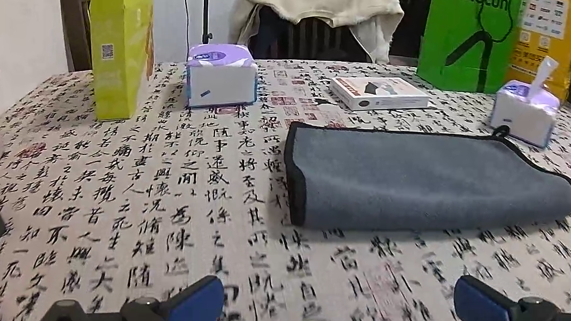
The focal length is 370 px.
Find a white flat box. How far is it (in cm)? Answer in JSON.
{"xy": [379, 93], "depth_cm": 53.0}
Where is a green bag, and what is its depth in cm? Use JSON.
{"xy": [472, 27], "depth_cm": 62.2}
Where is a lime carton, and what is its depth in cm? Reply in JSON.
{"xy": [121, 51], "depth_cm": 37.8}
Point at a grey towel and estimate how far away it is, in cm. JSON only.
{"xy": [420, 176], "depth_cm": 34.8}
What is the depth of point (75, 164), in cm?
32.5
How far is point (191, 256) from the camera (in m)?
0.25
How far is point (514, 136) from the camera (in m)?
0.52
